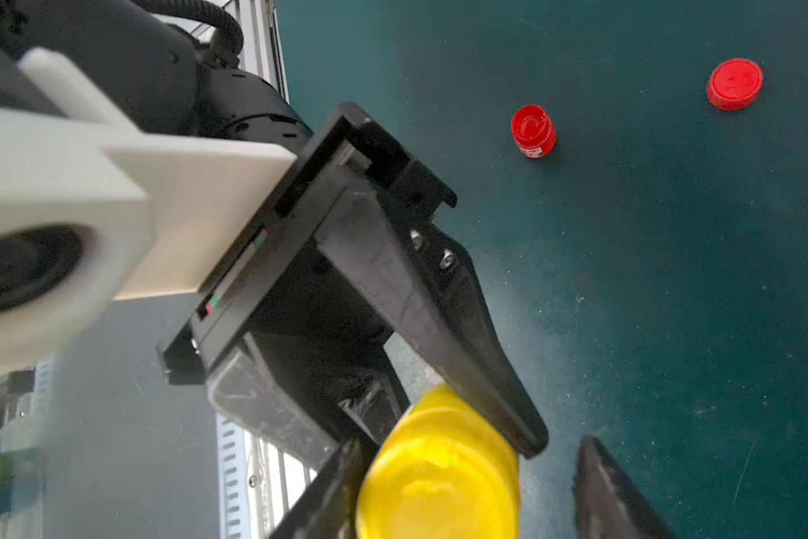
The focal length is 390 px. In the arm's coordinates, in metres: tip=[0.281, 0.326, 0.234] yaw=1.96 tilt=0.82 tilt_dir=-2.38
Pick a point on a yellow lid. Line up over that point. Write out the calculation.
Yellow lid: at (437, 510)
Spot straight below the gripper: (463, 461)
Gap right in the image ≈ -0.001 m
Gap up in the image ≈ -0.007 m
Image right, in the arm's axes = (cos(yaw), sin(yaw)) = (cos(1.96), sin(1.96)) = (-0.379, 0.925)
Image up, in the arm's axes = (-sin(yaw), cos(yaw)) = (-0.925, -0.379)
Move = gap right * image right + gap up * image up = -0.001 * (-0.379, 0.925) + (-0.007) * (-0.925, -0.379) = (0.007, 0.002) m
New position = tip + move = (0.281, 0.326) + (0.007, 0.002) = (0.288, 0.328) m
Length of the move = sqrt(0.007^2 + 0.002^2) = 0.007 m
Lined up before moving (within 0.02 m)? 0.007 < 0.02, so yes
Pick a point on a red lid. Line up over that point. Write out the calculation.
Red lid: at (735, 83)
Spot straight below the gripper: (463, 461)
Gap right in the image ≈ 0.136 m
Gap up in the image ≈ 0.209 m
Image right, in the arm's axes = (cos(yaw), sin(yaw)) = (cos(1.96), sin(1.96)) = (-0.379, 0.925)
Image up, in the arm's axes = (-sin(yaw), cos(yaw)) = (-0.925, -0.379)
Move = gap right * image right + gap up * image up = 0.136 * (-0.379, 0.925) + 0.209 * (-0.925, -0.379) = (-0.245, 0.047) m
New position = tip + move = (0.281, 0.326) + (-0.245, 0.047) = (0.036, 0.373) m
Length of the move = sqrt((-0.245)^2 + 0.047^2) = 0.249 m
Lined up before moving (within 0.02 m)? 0.249 >= 0.02, so no
